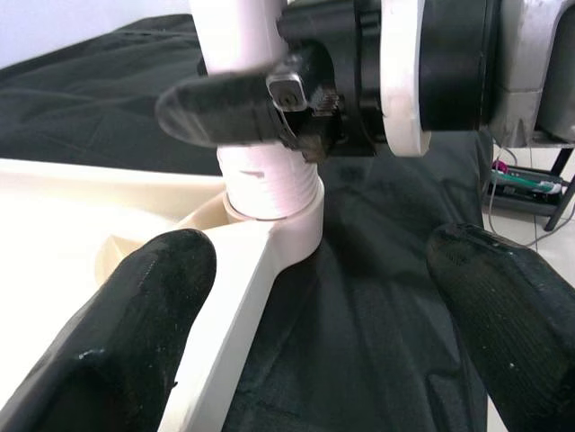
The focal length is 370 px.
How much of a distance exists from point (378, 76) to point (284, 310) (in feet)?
0.454

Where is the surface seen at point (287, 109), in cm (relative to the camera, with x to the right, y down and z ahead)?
(-0.1, -3.3, 11.8)

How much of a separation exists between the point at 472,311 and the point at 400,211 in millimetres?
189

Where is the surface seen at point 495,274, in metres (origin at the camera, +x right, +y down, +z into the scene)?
(0.041, 0.012, 0.072)

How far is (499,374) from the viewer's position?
7.0cm

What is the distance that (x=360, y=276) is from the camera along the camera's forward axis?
0.219 m

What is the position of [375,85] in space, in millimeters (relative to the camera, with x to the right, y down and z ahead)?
(26, -39, 112)

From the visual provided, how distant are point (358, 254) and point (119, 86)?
37.6 centimetres

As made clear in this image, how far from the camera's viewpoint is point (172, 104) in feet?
0.489

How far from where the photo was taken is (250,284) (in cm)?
17.8

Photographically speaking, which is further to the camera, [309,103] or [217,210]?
[217,210]

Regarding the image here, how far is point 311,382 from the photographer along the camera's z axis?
0.176 meters

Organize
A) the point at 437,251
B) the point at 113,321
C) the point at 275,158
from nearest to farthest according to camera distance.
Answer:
the point at 113,321 → the point at 437,251 → the point at 275,158

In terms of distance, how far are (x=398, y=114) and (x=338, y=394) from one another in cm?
13.0

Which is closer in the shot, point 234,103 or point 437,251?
point 437,251

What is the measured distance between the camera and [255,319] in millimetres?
188

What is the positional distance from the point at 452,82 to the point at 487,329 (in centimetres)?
7.0

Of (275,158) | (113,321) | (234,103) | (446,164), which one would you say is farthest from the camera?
(446,164)

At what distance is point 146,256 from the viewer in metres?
0.077

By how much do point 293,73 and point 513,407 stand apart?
0.313ft

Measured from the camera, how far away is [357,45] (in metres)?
0.111

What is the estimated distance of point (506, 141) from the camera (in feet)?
0.373

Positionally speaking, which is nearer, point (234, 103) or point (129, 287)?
point (129, 287)
